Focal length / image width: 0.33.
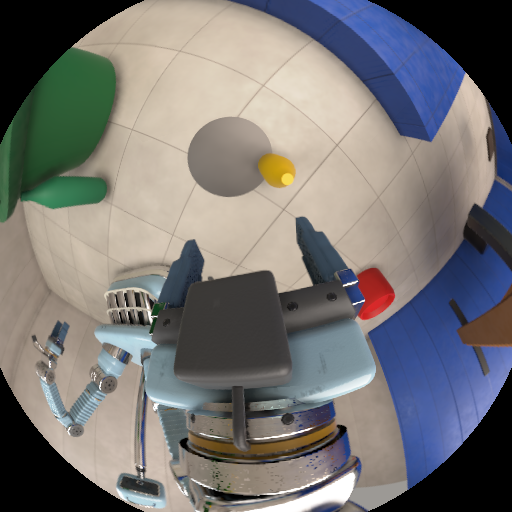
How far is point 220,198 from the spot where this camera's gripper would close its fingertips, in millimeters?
418

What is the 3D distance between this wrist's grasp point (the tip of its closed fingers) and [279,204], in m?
0.436

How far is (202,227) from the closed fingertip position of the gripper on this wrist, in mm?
471

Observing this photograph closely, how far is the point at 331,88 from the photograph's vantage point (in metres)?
0.296

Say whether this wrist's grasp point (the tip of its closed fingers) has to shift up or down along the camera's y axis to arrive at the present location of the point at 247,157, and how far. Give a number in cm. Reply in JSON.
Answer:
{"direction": "up", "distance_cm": 27.9}

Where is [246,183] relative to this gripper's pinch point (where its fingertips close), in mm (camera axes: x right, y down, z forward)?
(-21, -213, 338)

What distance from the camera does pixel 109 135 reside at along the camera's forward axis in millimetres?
306

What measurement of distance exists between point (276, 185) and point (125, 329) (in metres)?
0.676

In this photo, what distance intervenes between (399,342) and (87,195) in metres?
2.498

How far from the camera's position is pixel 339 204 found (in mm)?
563

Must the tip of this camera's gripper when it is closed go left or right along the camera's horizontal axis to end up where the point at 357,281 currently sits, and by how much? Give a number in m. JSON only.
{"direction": "right", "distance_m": 0.064}

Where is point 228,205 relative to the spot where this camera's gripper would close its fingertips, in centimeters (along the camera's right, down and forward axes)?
(-8.3, -15.4, 38.3)

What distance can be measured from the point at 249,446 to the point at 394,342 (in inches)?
82.88

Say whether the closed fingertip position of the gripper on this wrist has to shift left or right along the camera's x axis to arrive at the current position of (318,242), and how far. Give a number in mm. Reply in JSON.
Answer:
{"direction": "right", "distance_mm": 52}

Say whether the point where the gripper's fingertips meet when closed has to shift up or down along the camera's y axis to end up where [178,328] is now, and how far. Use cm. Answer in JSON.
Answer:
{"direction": "down", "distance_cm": 4.9}

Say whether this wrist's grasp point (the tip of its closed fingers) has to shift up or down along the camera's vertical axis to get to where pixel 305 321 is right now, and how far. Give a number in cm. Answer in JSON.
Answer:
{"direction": "down", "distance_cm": 4.1}

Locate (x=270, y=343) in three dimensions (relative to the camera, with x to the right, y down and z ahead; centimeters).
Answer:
(0.3, 2.1, 3.6)

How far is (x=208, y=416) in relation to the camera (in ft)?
0.110

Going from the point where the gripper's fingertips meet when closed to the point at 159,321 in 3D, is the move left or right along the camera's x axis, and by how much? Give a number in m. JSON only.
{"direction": "left", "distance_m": 0.041}

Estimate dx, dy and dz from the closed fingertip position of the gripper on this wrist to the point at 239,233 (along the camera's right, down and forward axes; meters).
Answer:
(-0.052, -0.067, 0.455)
